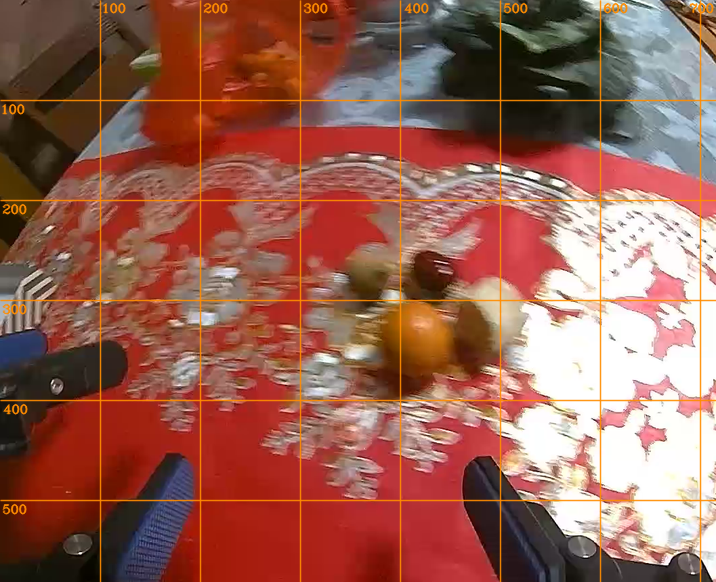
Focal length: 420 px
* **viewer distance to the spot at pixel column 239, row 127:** 36.6 cm
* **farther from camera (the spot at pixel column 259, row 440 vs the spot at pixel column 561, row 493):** the spot at pixel column 259, row 440
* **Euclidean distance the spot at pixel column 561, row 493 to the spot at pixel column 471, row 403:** 6.0 cm
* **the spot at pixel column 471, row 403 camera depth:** 18.1 cm
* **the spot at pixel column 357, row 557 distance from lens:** 15.2 cm
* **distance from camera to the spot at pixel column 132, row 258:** 29.7 cm
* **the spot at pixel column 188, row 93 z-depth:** 32.1 cm
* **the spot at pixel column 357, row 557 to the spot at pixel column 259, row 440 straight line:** 7.6 cm
